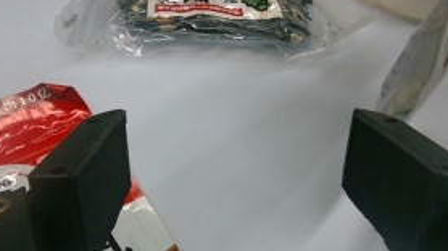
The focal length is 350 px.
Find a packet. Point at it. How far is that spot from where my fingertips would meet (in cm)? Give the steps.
Where the fingertips would meet: at (231, 134), depth ≈ 10.8 cm
Packet: at (145, 8), depth ≈ 30.8 cm
Ahead = object depth - fingertip depth = 30.8 - 10.8 = 20.0 cm
Right of the fingertips ≈ -6.6 cm
Down from the fingertips ≈ -12.0 cm
Straight-line distance = √(ahead² + right² + down²) = √(20.0² + (-6.6)² + (-12.0)²) = 24.2 cm
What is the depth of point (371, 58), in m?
0.322
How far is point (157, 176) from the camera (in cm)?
21.1
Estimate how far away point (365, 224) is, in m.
0.201
